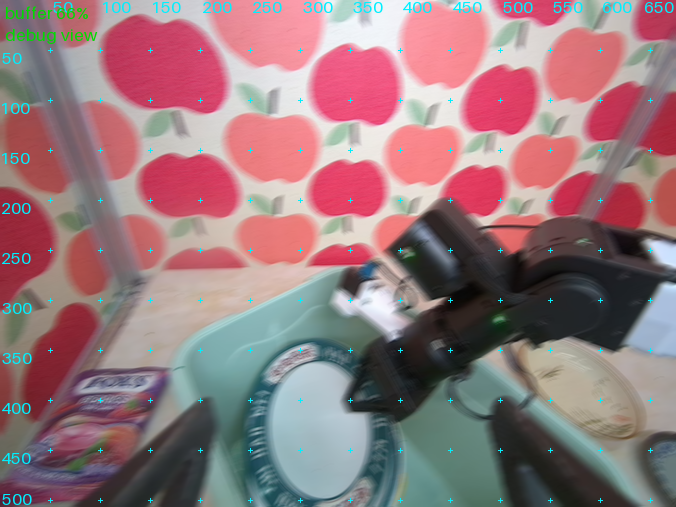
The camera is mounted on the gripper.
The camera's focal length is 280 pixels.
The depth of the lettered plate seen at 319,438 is 13.3 inches.
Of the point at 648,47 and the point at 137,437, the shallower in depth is the point at 137,437.
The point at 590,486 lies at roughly 2.2 inches from the camera.
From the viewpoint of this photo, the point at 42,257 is 18.7 inches away.
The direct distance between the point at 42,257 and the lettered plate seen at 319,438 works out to 19.8 inches.
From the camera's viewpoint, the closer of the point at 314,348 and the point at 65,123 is the point at 314,348.
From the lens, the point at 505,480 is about 3.3 inches away.
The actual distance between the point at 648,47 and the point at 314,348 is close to 37.1 inches.
